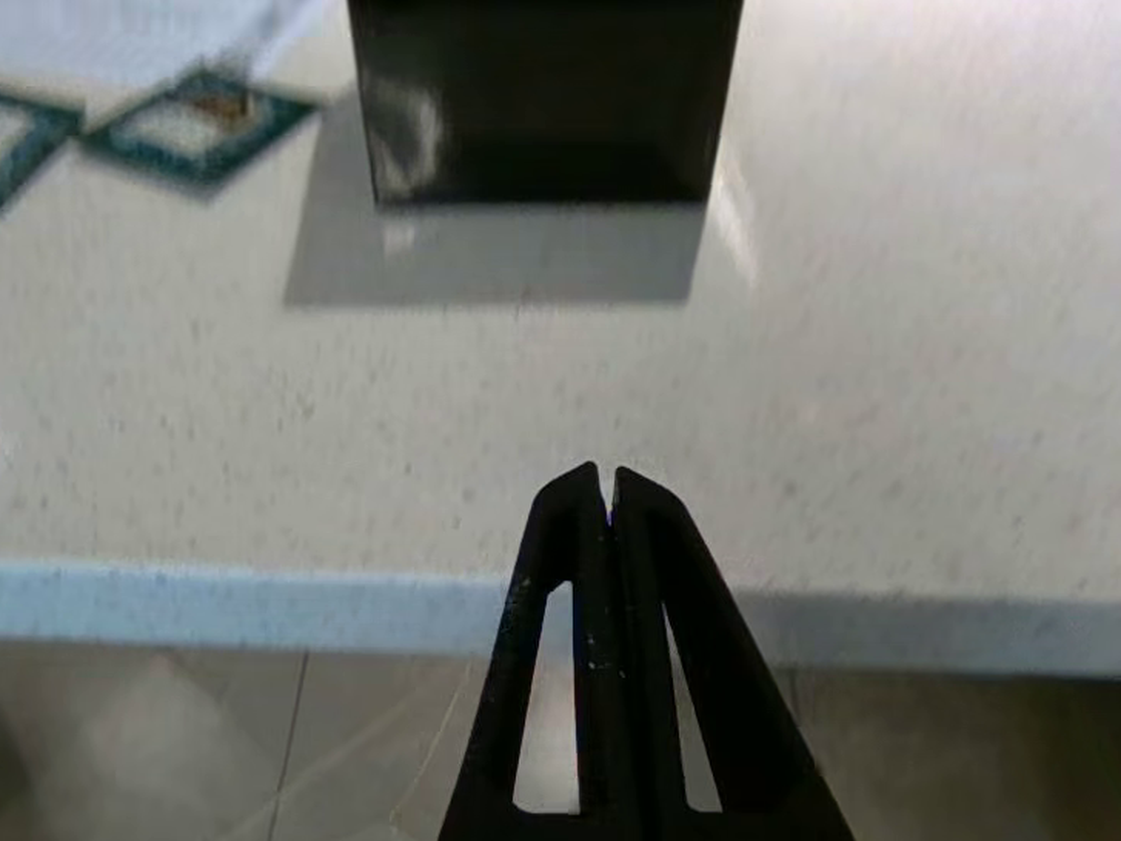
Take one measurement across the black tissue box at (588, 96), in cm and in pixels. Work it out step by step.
Actual size: about 12.7 cm
Edge pixels: (361, 96), (726, 96)
Size in the image = 726 - 361 = 365 px
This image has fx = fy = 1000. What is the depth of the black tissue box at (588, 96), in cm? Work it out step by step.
Depth = focal length * actual size / size in the image = 1000 * 12.7 / 365 = 34.8 cm
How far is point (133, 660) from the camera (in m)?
1.197
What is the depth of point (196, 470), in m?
0.297
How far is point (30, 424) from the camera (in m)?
0.309
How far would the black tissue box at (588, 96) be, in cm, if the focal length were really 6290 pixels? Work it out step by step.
Depth = focal length * actual size / size in the image = 6290 * 12.7 / 365 = 218.9 cm
